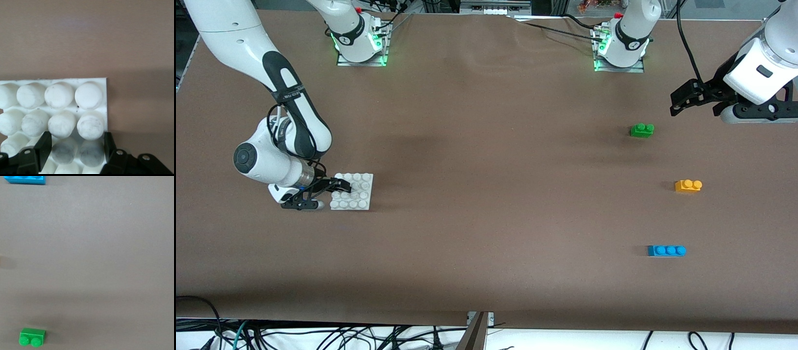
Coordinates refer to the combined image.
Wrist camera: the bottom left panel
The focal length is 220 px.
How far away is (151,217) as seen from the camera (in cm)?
59.8

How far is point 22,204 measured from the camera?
1.897 ft

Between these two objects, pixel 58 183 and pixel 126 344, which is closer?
pixel 58 183

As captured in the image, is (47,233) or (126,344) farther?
(126,344)

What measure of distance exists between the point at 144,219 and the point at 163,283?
0.183 m

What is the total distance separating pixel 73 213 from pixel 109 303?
0.266 metres

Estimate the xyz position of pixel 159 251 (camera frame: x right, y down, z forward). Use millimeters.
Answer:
(198, -32, 607)

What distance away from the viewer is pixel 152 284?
61.5cm

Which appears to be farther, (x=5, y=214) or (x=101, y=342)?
(x=101, y=342)

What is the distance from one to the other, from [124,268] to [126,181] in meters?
0.225

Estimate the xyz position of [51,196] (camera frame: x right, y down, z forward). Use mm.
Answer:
(-91, -171, 580)

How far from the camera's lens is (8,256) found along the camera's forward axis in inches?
23.16

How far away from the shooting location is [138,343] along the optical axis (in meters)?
0.629

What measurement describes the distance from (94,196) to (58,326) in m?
0.366

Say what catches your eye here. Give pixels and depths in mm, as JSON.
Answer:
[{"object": "green brick", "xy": [32, 337], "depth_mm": 572}, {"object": "brown tabletop", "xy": [154, 253], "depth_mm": 607}]

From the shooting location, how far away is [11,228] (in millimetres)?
582

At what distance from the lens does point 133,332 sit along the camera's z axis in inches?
24.60

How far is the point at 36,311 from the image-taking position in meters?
0.606
